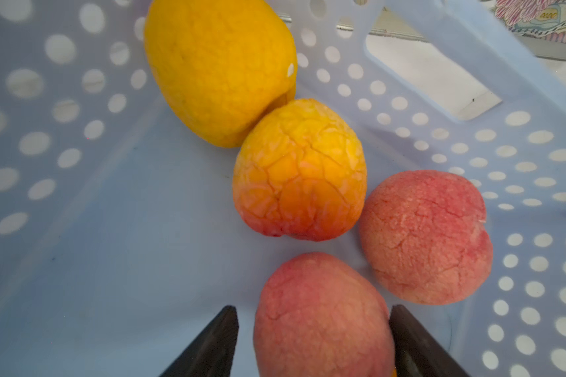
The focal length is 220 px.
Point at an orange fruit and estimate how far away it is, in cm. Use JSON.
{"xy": [299, 171], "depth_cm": 8.0}
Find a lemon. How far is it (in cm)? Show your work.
Pixel: (220, 69)
Endpoints: (153, 74), (296, 74)
Size in pixels = 296 - 153 = 143 px
True size: about 5.5 cm
Depth = focal length * true size / size in pixels = 220 * 5.5 / 143 = 8.5 cm
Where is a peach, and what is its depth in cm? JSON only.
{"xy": [323, 329], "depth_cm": 7.8}
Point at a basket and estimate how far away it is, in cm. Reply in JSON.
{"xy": [550, 219], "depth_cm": 13.4}
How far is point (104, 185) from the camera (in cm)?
10.7
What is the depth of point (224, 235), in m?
0.12
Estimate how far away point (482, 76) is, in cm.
9.4
